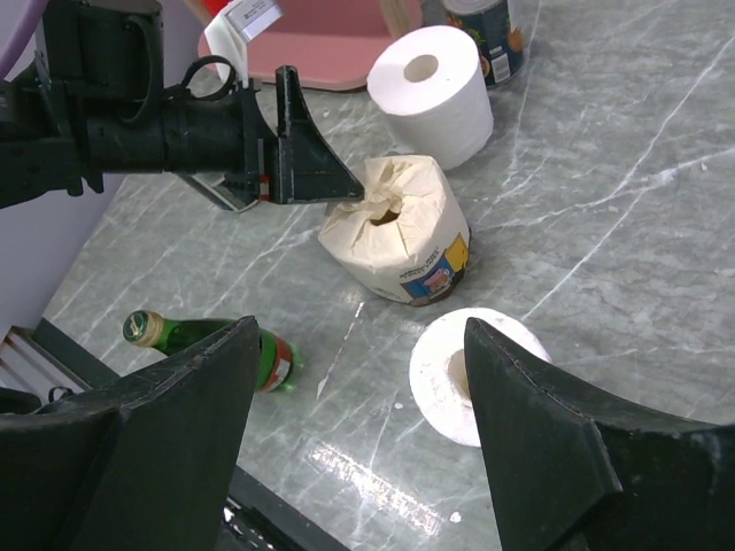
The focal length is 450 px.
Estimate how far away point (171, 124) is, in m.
0.321
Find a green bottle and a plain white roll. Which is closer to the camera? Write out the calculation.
Green bottle: pixel (146, 330), depth ≈ 34.2 cm
Plain white roll: pixel (427, 88), depth ≈ 42.9 cm
Depths: 34.2 < 42.9
Answer: green bottle
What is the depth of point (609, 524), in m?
0.061
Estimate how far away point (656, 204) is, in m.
0.412
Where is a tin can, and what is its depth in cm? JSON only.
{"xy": [488, 22], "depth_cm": 44.2}
